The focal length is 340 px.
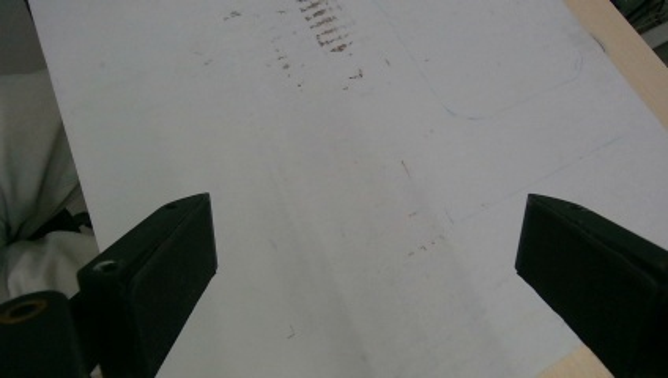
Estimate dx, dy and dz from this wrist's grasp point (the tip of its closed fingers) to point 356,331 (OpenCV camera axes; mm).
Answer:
(8, 93, 132)

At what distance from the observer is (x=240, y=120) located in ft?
0.943

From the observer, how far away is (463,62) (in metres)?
0.334

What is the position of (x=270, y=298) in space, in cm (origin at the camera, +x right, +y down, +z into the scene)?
(-4.5, 7.8, 24.6)

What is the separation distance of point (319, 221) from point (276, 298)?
6.5 centimetres

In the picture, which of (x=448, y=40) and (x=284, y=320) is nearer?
(x=284, y=320)

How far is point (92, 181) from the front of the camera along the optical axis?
0.258 meters

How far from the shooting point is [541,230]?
88mm

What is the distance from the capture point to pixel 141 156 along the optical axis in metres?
0.268

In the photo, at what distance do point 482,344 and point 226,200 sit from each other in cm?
22.1

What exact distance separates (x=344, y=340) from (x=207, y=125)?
0.200 m

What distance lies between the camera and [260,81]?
11.87 inches

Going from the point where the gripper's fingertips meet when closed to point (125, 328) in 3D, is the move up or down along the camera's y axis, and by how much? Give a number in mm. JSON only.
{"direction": "down", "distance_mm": 17}

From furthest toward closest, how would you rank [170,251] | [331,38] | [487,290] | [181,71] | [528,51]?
[528,51]
[331,38]
[181,71]
[487,290]
[170,251]

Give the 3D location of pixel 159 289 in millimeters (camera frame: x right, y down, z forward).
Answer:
(-35, 20, 69)

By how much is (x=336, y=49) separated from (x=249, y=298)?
9.15 inches

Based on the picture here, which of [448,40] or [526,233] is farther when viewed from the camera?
[448,40]

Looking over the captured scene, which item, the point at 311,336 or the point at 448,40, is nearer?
the point at 311,336

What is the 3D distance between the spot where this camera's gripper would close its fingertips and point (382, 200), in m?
0.169

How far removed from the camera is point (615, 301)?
0.068 meters

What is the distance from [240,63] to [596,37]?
401mm

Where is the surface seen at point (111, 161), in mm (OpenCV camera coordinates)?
(-172, -22, 264)

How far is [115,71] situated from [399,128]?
0.248m

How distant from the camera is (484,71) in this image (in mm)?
333

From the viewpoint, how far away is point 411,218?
0.277 meters

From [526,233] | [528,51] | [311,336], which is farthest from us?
[528,51]

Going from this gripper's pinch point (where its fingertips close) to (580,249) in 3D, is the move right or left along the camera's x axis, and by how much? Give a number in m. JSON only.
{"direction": "right", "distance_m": 0.046}
